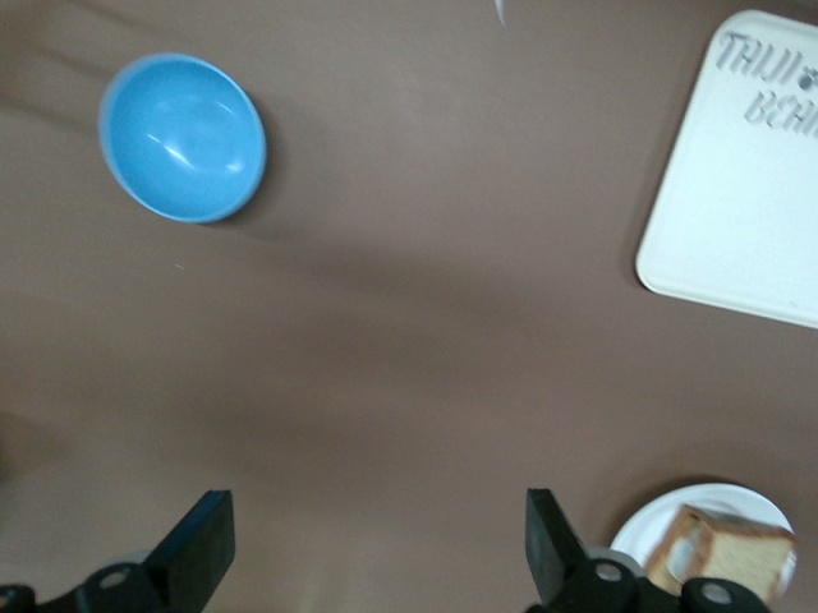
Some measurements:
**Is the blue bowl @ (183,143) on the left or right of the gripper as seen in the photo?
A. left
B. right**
A

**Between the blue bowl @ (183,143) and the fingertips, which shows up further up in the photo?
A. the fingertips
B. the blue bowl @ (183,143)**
B

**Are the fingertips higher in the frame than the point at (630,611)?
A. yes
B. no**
A

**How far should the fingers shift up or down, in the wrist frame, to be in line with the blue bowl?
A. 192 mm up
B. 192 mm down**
A

